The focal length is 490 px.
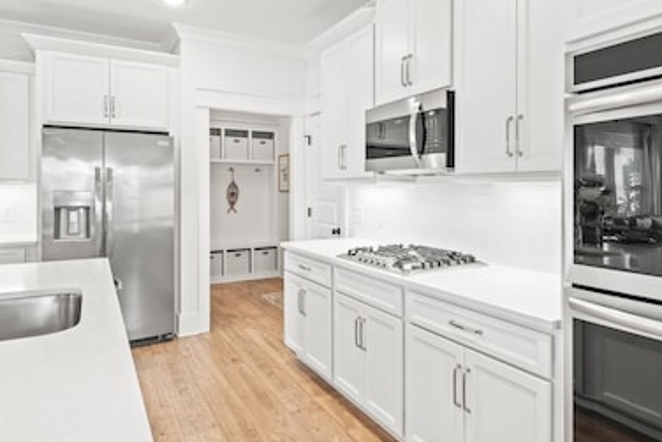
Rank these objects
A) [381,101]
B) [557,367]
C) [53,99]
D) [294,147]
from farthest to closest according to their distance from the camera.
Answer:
1. [294,147]
2. [53,99]
3. [381,101]
4. [557,367]

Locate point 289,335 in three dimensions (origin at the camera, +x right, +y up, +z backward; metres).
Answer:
(-0.29, -0.86, -3.94)

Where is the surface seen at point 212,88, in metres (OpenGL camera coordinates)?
(-1.07, 1.24, -4.61)

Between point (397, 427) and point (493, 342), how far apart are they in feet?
3.03

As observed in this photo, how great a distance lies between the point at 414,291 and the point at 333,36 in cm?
218

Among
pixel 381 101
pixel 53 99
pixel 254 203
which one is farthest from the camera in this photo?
pixel 254 203

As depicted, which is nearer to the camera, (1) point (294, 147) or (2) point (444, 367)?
(2) point (444, 367)

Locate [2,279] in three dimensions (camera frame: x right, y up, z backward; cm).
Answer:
(-147, -24, -248)

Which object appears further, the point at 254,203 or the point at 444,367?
the point at 254,203

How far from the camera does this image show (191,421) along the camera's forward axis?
3.07 meters

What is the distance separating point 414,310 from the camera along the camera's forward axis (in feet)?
7.71

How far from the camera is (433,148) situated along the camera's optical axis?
2.49m

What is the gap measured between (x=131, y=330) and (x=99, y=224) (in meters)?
0.92

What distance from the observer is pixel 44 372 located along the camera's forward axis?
4.21 feet

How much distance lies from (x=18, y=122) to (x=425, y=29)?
3678mm

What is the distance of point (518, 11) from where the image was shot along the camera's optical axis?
6.50 feet

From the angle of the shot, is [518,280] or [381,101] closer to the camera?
[518,280]

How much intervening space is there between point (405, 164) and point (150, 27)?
3.09m

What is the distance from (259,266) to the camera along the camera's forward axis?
289 inches

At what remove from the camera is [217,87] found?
182 inches

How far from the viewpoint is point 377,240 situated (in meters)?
3.87

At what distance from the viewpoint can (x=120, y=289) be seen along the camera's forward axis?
4.33 metres

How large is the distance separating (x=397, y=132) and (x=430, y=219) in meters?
0.73
